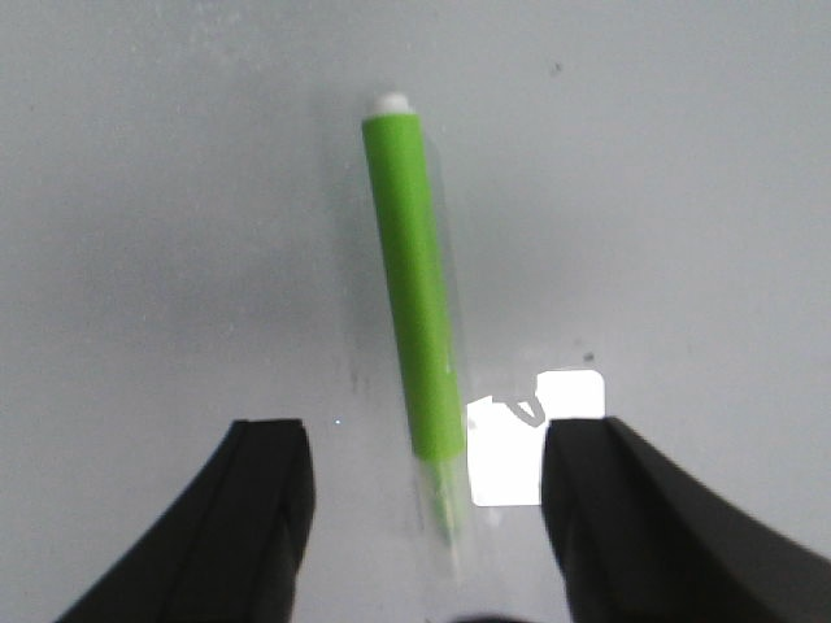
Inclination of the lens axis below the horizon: 83°
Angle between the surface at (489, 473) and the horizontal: 0°
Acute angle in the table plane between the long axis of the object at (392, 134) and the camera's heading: 10°
